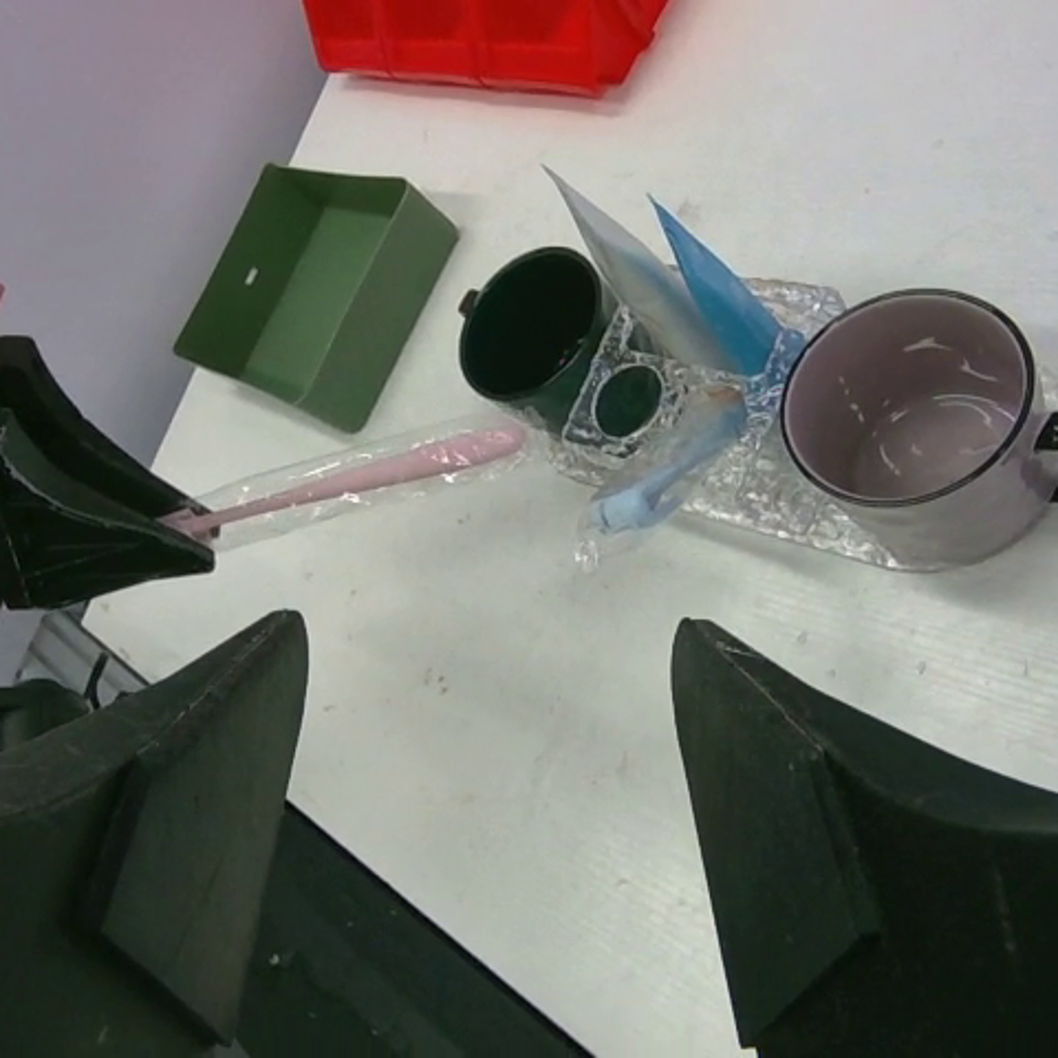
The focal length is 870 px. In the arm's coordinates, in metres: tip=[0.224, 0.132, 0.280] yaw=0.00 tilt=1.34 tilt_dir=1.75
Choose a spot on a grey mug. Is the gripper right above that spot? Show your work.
Grey mug: at (915, 417)
Going straight down, the gripper lands at: (901, 790)
Offset right in the picture ≈ 0.038 m
Offset up in the picture ≈ 0.156 m
Picture right, in the arm's axes = (cos(yaw), sin(yaw)) = (cos(0.00), sin(0.00)) = (1.000, 0.000)
Picture up, in the arm's axes = (-sin(yaw), cos(yaw)) = (0.000, 1.000)
Move = offset right * picture right + offset up * picture up = 0.038 * (1.000, 0.000) + 0.156 * (0.000, 1.000) = (0.038, 0.156) m
New position = tip + move = (0.224, 0.132) + (0.038, 0.156) = (0.262, 0.288) m
Distance to move = sqrt(0.038^2 + 0.156^2) = 0.161 m
Lined up (within 0.02 m)? 0.161 >= 0.02, so no
